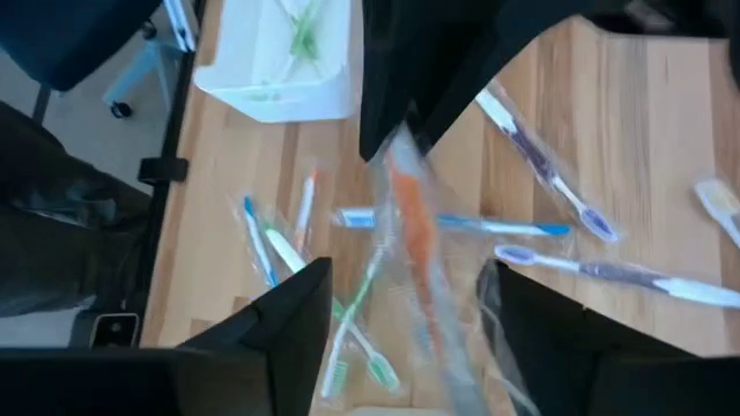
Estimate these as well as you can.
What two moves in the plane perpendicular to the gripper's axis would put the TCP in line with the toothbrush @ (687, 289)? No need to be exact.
right 9 in, down 4 in
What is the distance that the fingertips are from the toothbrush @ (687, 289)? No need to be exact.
11 in
